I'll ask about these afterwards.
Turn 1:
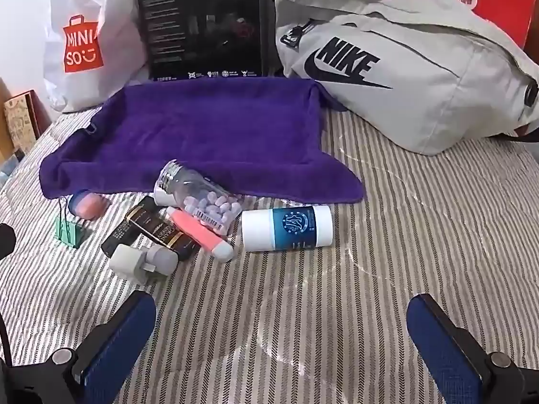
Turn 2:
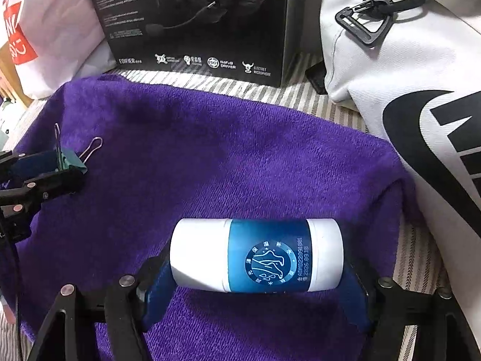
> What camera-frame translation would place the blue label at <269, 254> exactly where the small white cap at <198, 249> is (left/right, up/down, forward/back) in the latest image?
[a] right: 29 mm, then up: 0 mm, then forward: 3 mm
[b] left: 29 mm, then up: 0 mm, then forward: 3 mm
b
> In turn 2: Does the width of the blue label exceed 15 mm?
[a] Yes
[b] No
a
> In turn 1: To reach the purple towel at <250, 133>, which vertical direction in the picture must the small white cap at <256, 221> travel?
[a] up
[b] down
a
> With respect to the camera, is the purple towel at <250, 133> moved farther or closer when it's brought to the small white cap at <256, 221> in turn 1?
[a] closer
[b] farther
a
